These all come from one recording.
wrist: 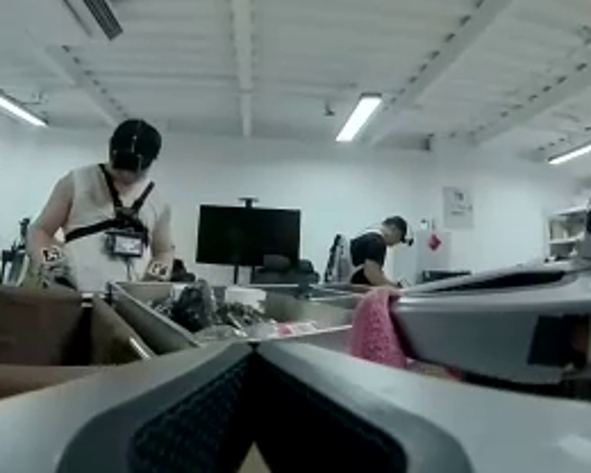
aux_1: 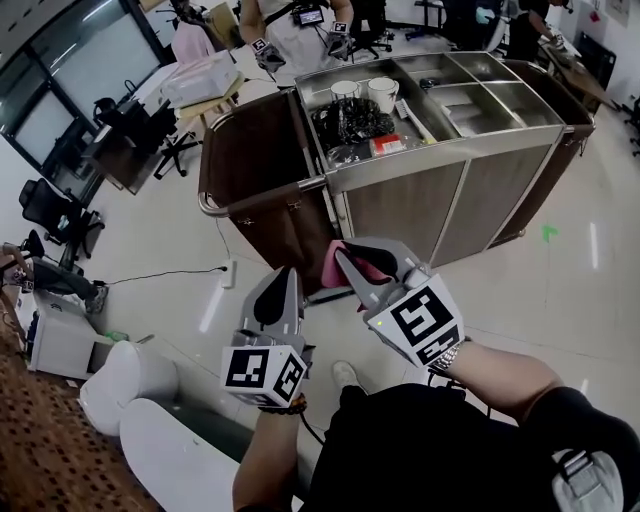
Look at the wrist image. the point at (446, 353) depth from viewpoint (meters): 0.13
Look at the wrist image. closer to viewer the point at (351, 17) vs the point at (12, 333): point at (12, 333)
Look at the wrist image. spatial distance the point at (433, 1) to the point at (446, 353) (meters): 2.89
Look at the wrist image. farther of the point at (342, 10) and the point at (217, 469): point at (342, 10)
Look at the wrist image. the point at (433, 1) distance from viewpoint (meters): 2.16
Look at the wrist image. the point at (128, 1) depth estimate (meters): 2.03
